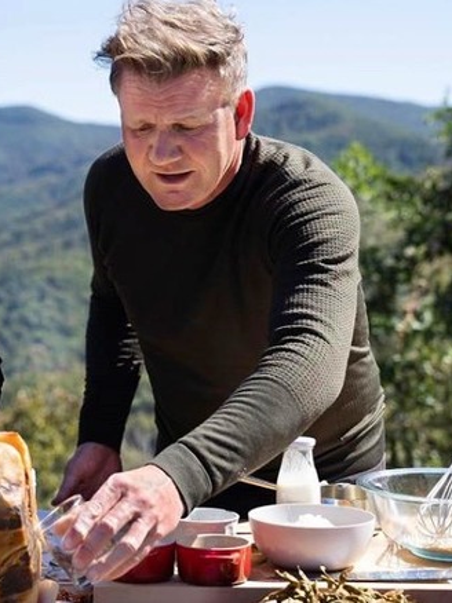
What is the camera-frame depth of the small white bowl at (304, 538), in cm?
221.9
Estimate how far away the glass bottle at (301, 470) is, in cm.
253.5
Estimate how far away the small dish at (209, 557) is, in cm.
215.6
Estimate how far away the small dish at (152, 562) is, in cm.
217.6
